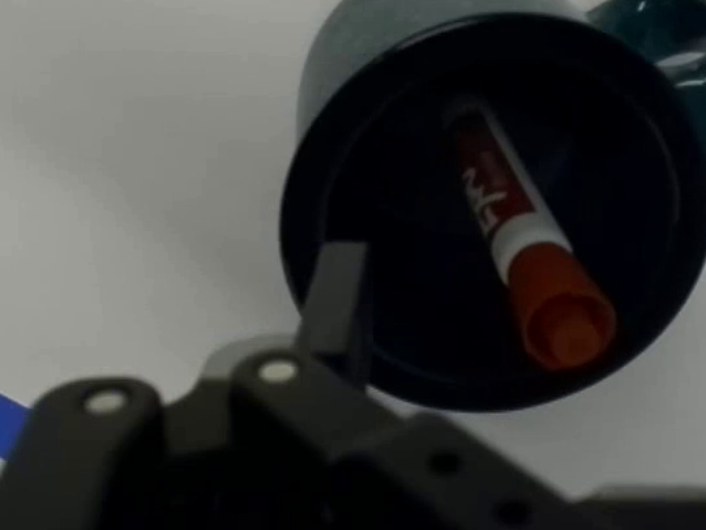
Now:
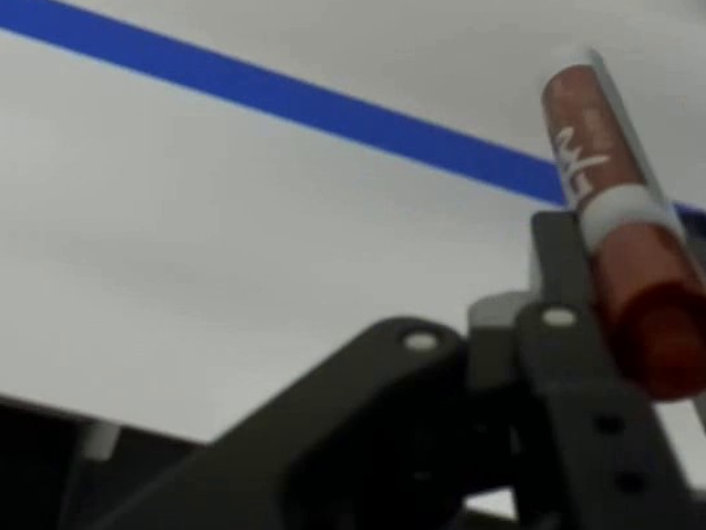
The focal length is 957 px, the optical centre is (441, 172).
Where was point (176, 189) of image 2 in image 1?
out of view
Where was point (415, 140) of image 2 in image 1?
out of view
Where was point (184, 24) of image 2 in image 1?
out of view
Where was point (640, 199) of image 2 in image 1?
moved
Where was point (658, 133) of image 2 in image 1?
hidden
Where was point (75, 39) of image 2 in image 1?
out of view
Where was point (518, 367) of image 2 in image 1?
on the gripper
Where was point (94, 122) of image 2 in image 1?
out of view
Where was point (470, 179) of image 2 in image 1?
out of view
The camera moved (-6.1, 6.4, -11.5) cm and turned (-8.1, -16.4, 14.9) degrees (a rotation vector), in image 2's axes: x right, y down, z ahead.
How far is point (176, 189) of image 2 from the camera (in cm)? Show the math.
In image 1: out of view, so can't triangulate
Depth ≈ 49.3 cm
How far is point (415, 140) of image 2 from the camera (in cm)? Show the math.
In image 1: out of view, so can't triangulate
Depth ≈ 47.5 cm
